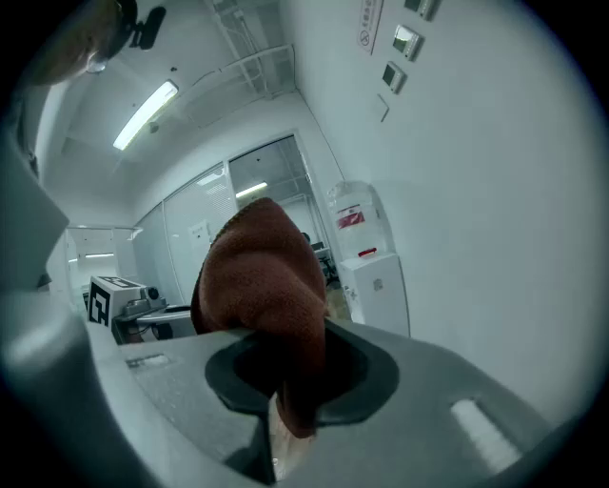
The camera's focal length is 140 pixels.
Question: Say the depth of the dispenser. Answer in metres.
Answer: Roughly 0.696 m

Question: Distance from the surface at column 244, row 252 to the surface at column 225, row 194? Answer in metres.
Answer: Roughly 1.789 m

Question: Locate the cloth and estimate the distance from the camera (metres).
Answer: column 265, row 286, 0.080 m

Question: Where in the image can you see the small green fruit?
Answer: Not visible

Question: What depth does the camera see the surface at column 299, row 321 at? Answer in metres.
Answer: Roughly 0.077 m

